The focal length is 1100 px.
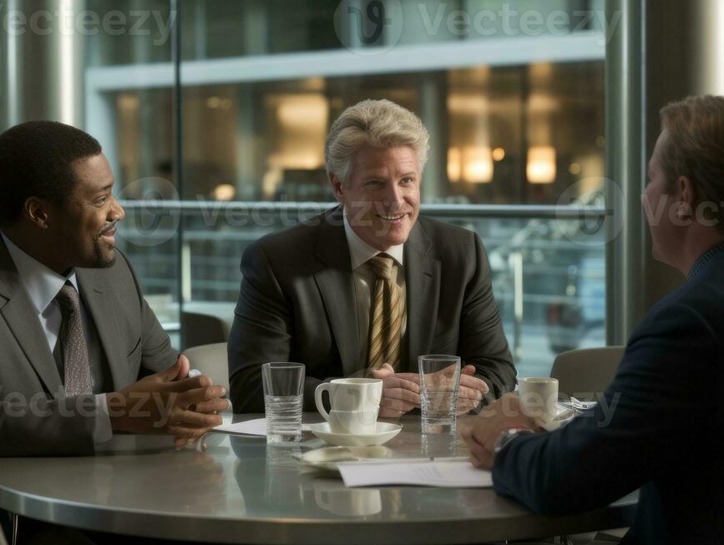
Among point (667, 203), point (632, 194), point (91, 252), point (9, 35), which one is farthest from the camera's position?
point (9, 35)

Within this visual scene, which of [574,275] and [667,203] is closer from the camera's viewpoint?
[667,203]

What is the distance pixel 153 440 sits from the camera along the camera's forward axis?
2.09 meters

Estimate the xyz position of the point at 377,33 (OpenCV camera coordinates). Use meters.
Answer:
(0.11, -1.67, 7.65)

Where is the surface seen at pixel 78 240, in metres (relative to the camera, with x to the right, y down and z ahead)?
(-0.56, -0.06, 2.18)

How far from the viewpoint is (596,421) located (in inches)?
63.0

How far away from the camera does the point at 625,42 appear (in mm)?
3985

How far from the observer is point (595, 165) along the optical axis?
7.33m

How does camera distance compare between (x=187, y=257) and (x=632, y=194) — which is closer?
(x=632, y=194)

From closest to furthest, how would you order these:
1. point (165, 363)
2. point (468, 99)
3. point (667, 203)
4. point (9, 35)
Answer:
1. point (667, 203)
2. point (165, 363)
3. point (9, 35)
4. point (468, 99)

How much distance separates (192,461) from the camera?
1.89m

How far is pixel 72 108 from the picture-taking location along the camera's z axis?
15.6 feet

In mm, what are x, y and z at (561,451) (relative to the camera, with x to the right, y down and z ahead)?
(283, 254, 1575)

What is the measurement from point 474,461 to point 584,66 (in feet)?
19.5

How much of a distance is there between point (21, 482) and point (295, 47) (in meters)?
6.76

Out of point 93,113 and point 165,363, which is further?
point 93,113

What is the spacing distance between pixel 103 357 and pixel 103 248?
25cm

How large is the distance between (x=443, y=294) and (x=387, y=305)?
15 cm

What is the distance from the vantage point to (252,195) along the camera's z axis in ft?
27.4

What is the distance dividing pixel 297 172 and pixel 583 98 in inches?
81.7

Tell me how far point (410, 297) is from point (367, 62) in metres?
5.50

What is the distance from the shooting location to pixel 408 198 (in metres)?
2.66

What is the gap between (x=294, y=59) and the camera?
8255 mm
